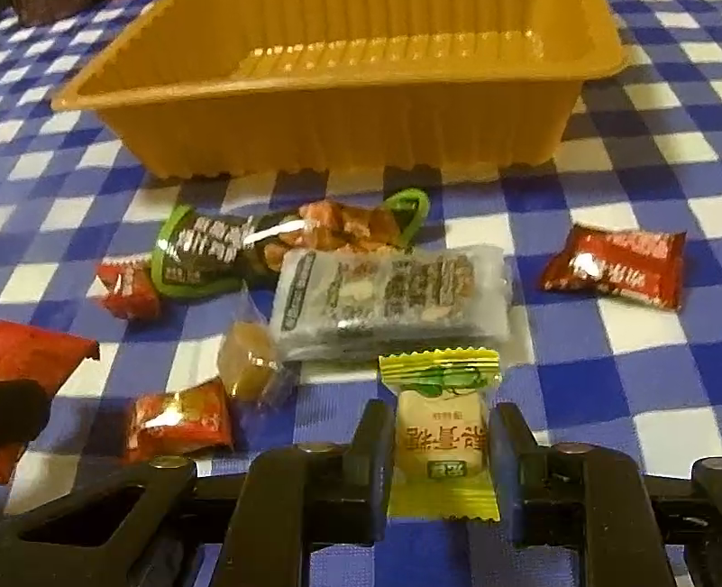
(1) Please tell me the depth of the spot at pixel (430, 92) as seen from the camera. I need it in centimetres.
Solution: 27.6 centimetres
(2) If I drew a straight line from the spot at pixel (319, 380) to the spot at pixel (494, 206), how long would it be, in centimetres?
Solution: 11.6 centimetres
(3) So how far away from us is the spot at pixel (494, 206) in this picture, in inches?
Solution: 11.5 inches
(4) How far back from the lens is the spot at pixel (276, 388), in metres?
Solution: 0.231 metres
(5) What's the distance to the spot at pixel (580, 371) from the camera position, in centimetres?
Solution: 21.9 centimetres
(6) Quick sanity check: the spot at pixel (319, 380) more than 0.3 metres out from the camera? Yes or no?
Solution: no
